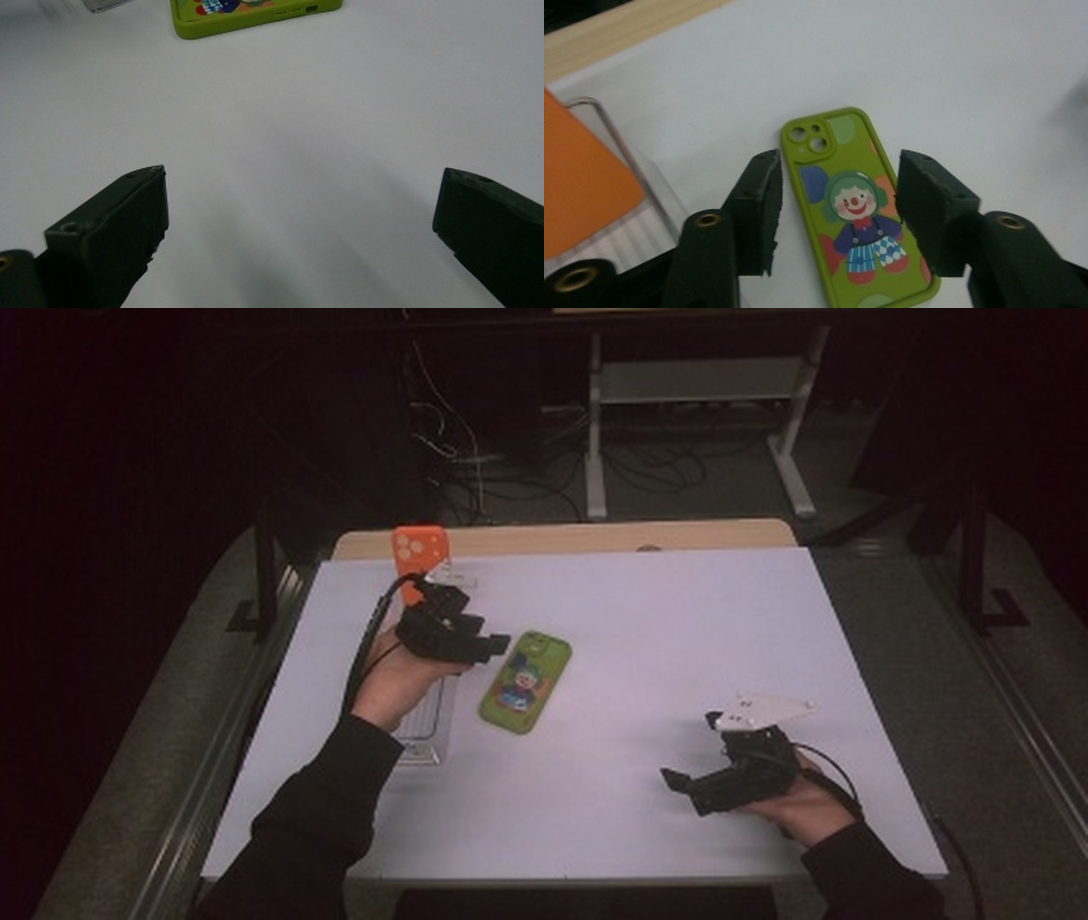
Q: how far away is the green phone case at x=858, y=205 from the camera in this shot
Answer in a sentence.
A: It's about 19.9 cm away.
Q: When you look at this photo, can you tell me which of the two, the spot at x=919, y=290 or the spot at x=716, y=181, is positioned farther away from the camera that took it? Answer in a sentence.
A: The spot at x=716, y=181 is farther.
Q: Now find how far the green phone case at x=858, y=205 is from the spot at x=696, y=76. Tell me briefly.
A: 18.9 cm
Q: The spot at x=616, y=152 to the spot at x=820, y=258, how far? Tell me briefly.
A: Roughly 18.0 cm.
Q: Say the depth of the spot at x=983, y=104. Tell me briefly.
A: Somewhere near 26.1 cm.
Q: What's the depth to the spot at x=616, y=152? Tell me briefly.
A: About 22.0 cm from the camera.
